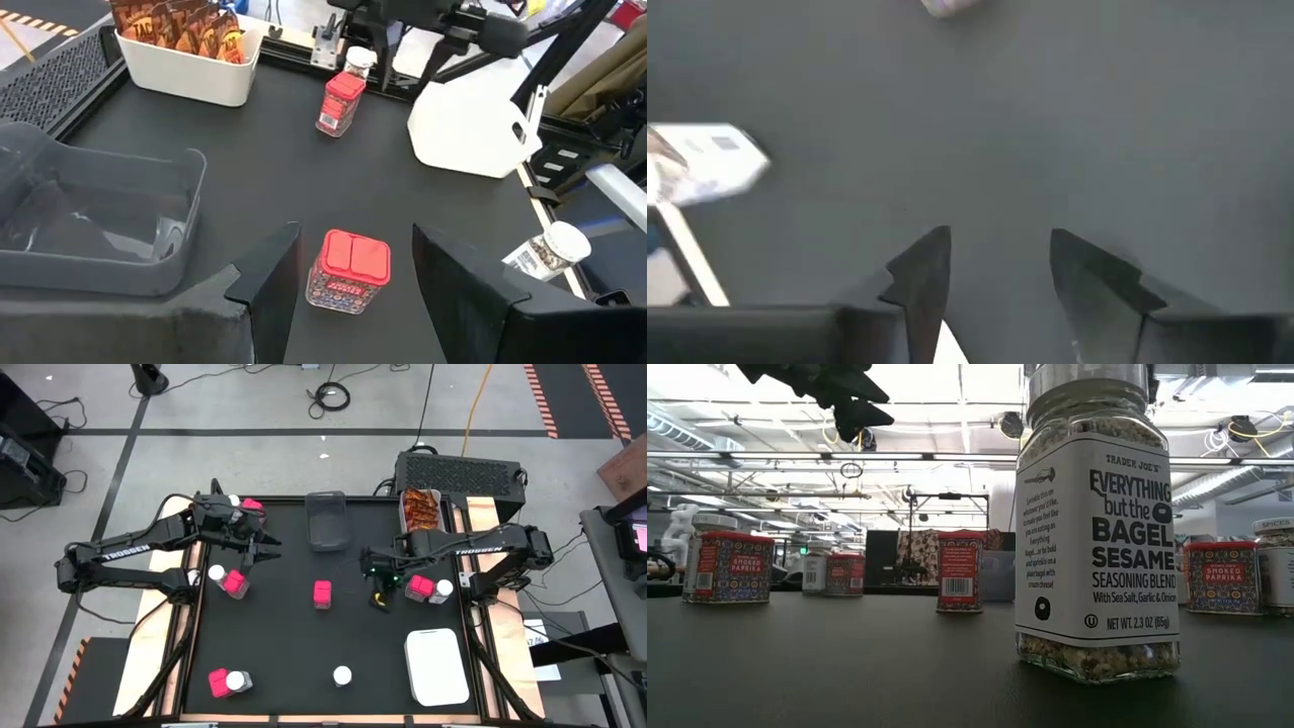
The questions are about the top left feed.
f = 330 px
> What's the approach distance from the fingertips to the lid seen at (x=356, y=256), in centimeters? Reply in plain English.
The lid seen at (x=356, y=256) lies ahead of the gripper tips, along the gripper axis, by 17.0 cm.
